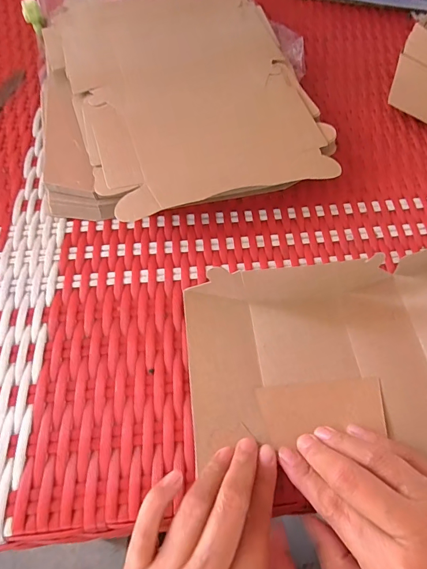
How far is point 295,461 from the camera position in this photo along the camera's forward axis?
224 millimetres

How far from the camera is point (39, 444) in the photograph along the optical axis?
24.1cm

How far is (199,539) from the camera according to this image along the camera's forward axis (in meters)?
0.183

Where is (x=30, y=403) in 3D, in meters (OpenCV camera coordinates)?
(-0.121, 0.079, 0.255)

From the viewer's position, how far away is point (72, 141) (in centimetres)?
35.2

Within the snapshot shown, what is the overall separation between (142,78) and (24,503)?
375 millimetres

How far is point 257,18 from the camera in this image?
1.466 feet

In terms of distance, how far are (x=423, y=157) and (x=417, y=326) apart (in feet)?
0.626

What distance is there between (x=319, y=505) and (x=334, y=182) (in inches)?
10.85

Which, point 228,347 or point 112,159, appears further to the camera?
point 112,159

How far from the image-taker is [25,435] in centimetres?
24.4

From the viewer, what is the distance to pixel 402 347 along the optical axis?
10.78 inches

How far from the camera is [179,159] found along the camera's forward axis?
338mm

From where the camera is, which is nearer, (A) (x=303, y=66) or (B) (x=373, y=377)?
(B) (x=373, y=377)

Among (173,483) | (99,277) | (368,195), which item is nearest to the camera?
(173,483)

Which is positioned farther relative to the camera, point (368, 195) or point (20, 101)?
point (20, 101)

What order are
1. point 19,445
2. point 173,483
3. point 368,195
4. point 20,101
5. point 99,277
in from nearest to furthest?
1. point 173,483
2. point 19,445
3. point 99,277
4. point 368,195
5. point 20,101

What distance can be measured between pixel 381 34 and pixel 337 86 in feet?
0.440

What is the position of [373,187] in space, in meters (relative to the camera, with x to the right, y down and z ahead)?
(0.150, -0.090, 0.356)

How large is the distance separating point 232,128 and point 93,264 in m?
0.178

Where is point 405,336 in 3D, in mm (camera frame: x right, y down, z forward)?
(143, 39, 278)

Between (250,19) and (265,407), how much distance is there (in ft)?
1.408

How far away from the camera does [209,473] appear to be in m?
0.212
